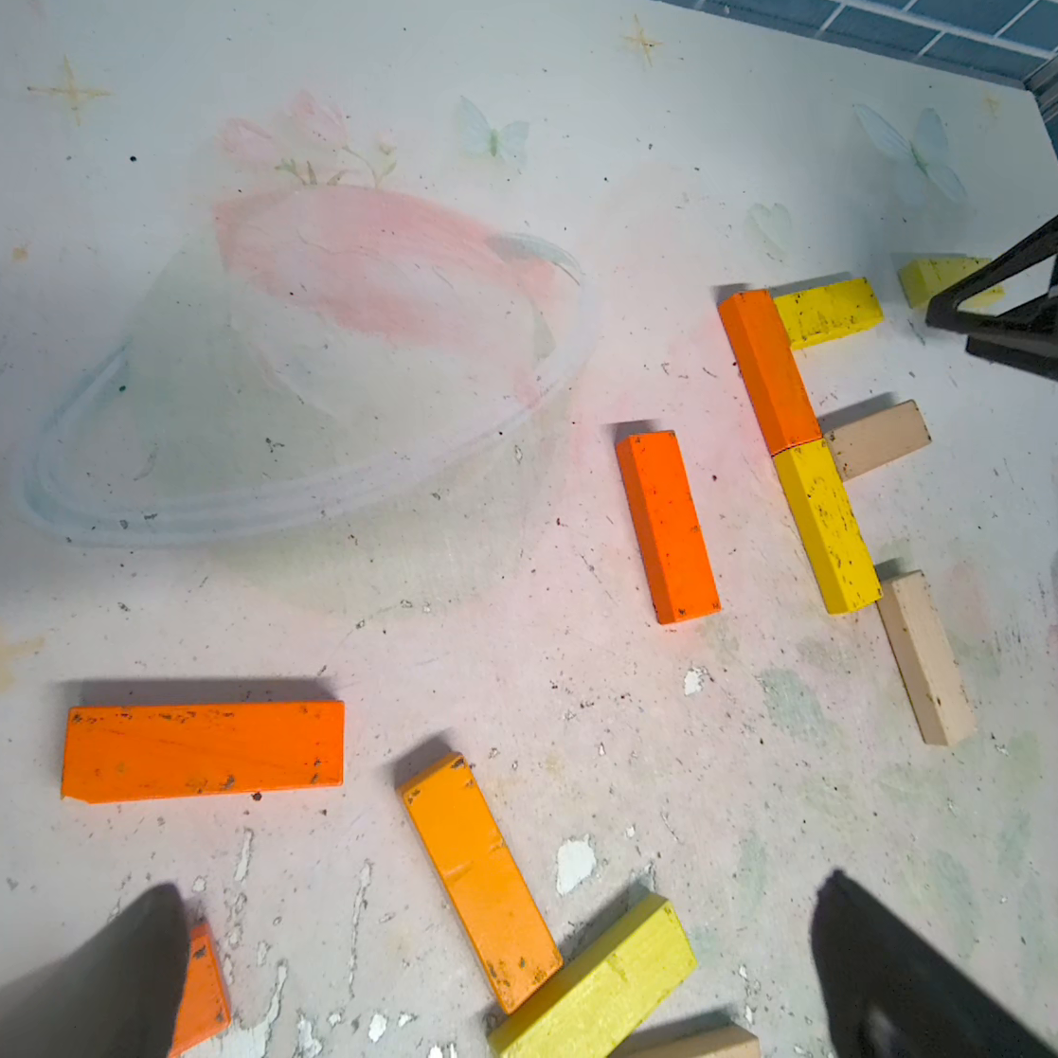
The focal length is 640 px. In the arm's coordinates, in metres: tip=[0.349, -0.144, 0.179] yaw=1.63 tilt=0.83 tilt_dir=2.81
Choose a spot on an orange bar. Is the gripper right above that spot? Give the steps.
Orange bar: at (446, 803)
Spot straight below the gripper: (337, 789)
Error right in the image ≈ 0.042 m
Error up in the image ≈ -0.007 m
Image right, in the arm's axes = (cos(yaw), sin(yaw)) = (cos(1.63), sin(1.63)) = (-0.059, 0.998)
Image up, in the arm's axes = (-sin(yaw), cos(yaw)) = (-0.998, -0.059)
Move = error right * image right + error up * image up = 0.042 * (-0.059, 0.998) + (-0.007) * (-0.998, -0.059) = (0.005, 0.042) m
New position = tip + move = (0.349, -0.144) + (0.005, 0.042) = (0.354, -0.102) m
Length of the move = sqrt(0.005^2 + 0.042^2) = 0.042 m
Lined up (within 0.02 m)? 0.042 >= 0.02, so no
